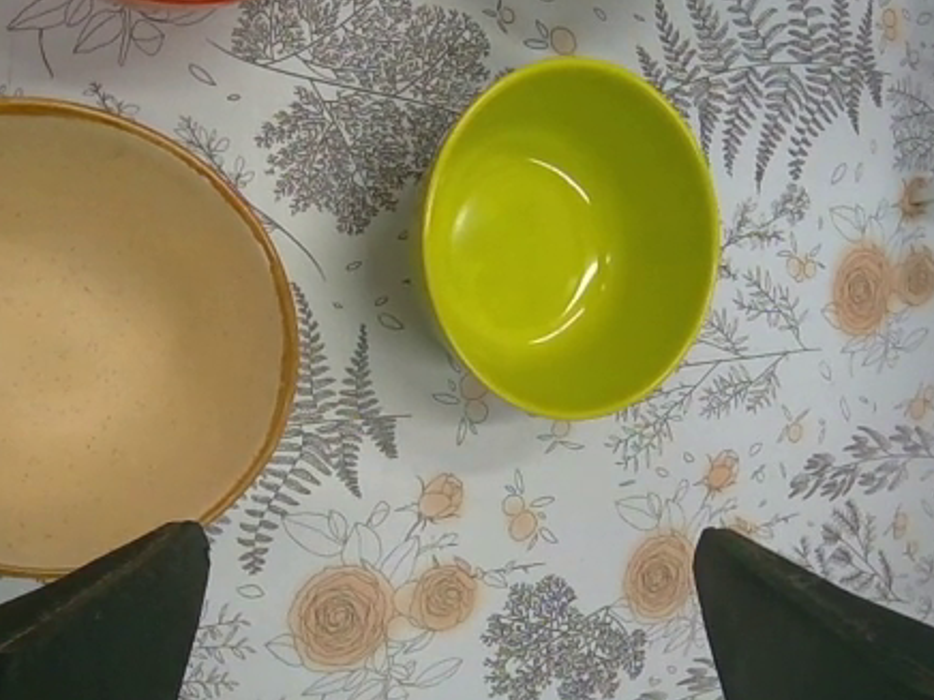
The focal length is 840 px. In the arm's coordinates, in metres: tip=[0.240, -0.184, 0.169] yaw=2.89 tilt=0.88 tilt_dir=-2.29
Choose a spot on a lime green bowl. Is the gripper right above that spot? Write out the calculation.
Lime green bowl: pixel (570, 234)
Going straight down, the gripper lands at: (238, 451)
Gap right in the picture ≈ 0.122 m
Gap up in the picture ≈ 0.077 m
Picture right, in the arm's axes = (cos(yaw), sin(yaw)) = (cos(2.89), sin(2.89)) = (-0.969, 0.249)
Picture up, in the arm's axes = (-sin(yaw), cos(yaw)) = (-0.249, -0.969)
Move = gap right * picture right + gap up * picture up = 0.122 * (-0.969, 0.249) + 0.077 * (-0.249, -0.969) = (-0.137, -0.044) m
Target = tip + move = (0.240, -0.184) + (-0.137, -0.044) = (0.103, -0.228) m
Length of the move = sqrt((-0.137)^2 + (-0.044)^2) = 0.144 m
Lined up (within 0.02 m)? 0.144 >= 0.02, so no
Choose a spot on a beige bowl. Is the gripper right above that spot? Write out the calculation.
Beige bowl: pixel (24, 330)
Going straight down, the gripper lands at: (238, 451)
Gap right in the picture ≈ -0.063 m
Gap up in the picture ≈ 0.040 m
Picture right, in the arm's axes = (cos(yaw), sin(yaw)) = (cos(2.89), sin(2.89)) = (-0.969, 0.249)
Picture up, in the arm's axes = (-sin(yaw), cos(yaw)) = (-0.249, -0.969)
Move = gap right * picture right + gap up * picture up = -0.063 * (-0.969, 0.249) + 0.040 * (-0.249, -0.969) = (0.051, -0.054) m
Target = tip + move = (0.240, -0.184) + (0.051, -0.054) = (0.291, -0.238) m
Length of the move = sqrt(0.051^2 + (-0.054)^2) = 0.074 m
Lined up (within 0.02 m)? 0.074 >= 0.02, so no
